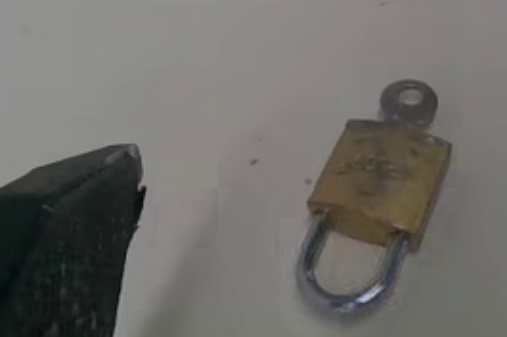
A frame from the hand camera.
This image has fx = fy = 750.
- For a two-finger grasp, how wide is the brass padlock?
- 23 mm
- Estimate the camera's range to the brass padlock.
- 150 mm
